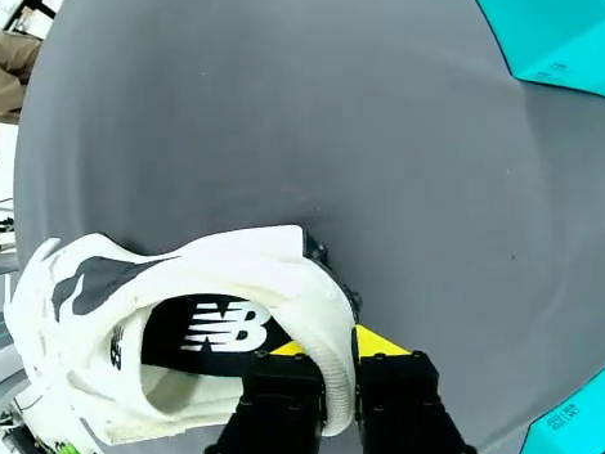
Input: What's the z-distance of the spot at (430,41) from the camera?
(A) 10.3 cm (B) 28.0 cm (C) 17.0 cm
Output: C
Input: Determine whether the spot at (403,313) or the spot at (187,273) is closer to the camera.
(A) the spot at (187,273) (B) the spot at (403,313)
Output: A
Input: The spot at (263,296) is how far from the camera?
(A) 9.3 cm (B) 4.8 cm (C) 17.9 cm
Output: A
